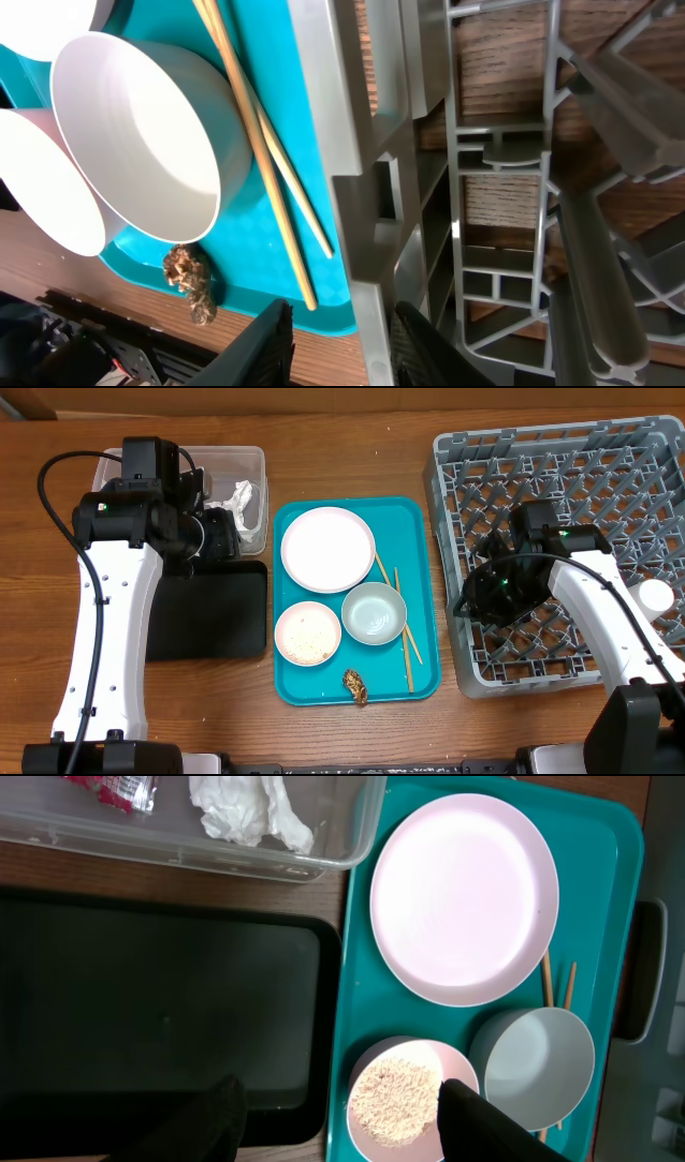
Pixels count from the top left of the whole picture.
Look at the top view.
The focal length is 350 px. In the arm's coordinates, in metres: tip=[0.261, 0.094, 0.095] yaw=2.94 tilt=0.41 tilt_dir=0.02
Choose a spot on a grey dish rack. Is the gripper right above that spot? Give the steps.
Grey dish rack: at (353, 161)
Where the gripper would land: (416, 174)
Error right in the picture ≈ 0.005 m (measured parallel to the ground, though from here the point appears left of the landing spot)
Error up in the picture ≈ 0.050 m
Picture right, in the arm's axes = (cos(yaw), sin(yaw)) = (cos(2.94), sin(2.94)) = (-0.980, 0.200)
Picture up, in the arm's axes = (-sin(yaw), cos(yaw)) = (-0.200, -0.980)
Move = error right · picture right + error up · picture up = 0.005 · (-0.980, 0.200) + 0.050 · (-0.200, -0.980) = (-0.015, -0.048) m
Goal = tip + move = (0.261, 0.094) + (-0.015, -0.048) = (0.246, 0.046) m
Distance to move = √((-0.015)² + (-0.048)²) = 0.050 m
Lined up (within 0.02 m)? 0.050 ≥ 0.02, so no
